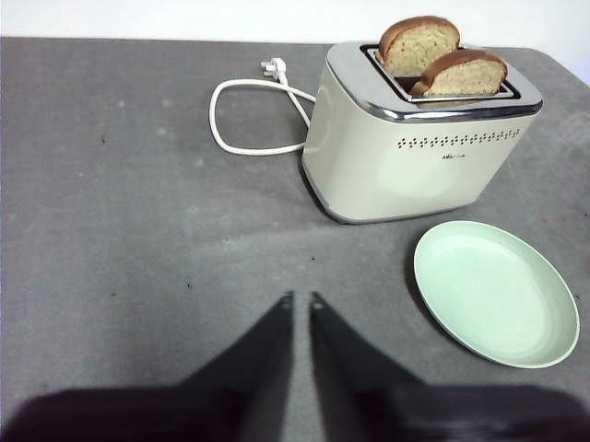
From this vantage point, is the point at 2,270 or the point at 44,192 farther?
the point at 44,192

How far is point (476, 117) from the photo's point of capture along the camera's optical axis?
1.433 ft

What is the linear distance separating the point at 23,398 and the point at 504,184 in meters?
0.668

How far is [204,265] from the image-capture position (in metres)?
0.462

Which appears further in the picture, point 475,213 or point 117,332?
point 475,213

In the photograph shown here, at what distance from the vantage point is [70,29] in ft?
2.302

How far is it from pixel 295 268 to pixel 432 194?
19.7 cm

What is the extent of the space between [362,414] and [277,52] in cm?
83.0

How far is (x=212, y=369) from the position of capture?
0.085 m

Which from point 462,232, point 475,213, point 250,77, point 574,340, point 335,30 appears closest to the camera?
point 574,340

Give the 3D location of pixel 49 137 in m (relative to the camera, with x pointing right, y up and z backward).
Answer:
(-0.328, 0.109, -0.546)

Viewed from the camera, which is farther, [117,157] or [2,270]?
[117,157]

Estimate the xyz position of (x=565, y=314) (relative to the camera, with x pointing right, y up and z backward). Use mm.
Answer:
(317, -112, -506)

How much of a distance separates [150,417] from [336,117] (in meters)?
0.439

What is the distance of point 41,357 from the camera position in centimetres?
37.0

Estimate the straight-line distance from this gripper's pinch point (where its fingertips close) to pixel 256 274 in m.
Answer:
0.339

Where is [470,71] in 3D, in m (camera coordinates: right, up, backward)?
(0.171, 0.152, -0.426)

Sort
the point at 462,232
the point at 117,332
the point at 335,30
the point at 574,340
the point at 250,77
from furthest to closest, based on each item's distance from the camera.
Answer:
the point at 335,30, the point at 250,77, the point at 462,232, the point at 574,340, the point at 117,332

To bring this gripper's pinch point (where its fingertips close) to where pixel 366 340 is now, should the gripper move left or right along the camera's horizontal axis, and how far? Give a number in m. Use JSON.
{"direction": "right", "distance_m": 0.067}

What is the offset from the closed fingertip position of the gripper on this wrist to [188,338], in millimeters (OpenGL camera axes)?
(-109, -86, -272)

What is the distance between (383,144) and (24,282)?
38.3 cm

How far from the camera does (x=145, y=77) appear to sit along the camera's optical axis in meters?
0.674

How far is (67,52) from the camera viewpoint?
0.679 m

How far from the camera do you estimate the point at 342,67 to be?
455mm

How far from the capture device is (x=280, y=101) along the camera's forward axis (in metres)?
0.700

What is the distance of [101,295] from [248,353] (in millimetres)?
379

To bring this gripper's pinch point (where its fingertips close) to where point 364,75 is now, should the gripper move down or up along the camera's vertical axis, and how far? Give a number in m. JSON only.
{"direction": "up", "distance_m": 0.182}
